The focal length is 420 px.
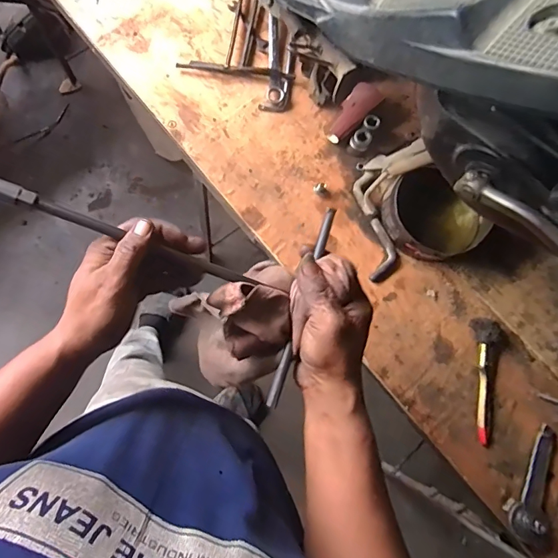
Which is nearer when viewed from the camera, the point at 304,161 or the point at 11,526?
the point at 11,526

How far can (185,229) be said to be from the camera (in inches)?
52.21

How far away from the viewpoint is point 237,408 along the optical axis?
1.218 m

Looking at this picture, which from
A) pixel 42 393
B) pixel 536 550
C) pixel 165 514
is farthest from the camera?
pixel 536 550

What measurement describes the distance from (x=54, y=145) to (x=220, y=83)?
37.55 inches

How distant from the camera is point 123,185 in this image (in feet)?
4.446

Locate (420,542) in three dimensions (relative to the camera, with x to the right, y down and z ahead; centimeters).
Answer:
(38.8, 73.9, 137.2)

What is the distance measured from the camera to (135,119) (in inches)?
53.32

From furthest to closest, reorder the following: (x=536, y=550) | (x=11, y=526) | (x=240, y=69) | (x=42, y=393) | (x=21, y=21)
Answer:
(x=21, y=21) → (x=240, y=69) → (x=536, y=550) → (x=42, y=393) → (x=11, y=526)

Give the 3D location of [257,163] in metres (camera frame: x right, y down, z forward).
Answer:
(-0.039, -0.193, 0.670)

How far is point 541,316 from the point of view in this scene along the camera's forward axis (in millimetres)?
676

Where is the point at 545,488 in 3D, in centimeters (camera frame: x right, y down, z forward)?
(32.9, 25.7, 62.0)

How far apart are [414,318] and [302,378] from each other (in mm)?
309

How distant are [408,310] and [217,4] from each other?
624mm

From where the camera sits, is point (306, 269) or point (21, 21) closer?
point (306, 269)

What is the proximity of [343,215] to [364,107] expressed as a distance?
18.2 centimetres

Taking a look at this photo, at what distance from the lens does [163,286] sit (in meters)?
0.406

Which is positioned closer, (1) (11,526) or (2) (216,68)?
(1) (11,526)

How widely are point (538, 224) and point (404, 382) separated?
1.097 feet

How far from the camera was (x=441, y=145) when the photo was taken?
0.409 metres

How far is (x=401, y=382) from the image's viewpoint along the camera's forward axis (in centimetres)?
63.9

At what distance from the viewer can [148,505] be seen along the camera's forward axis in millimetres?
278

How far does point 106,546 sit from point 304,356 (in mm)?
207
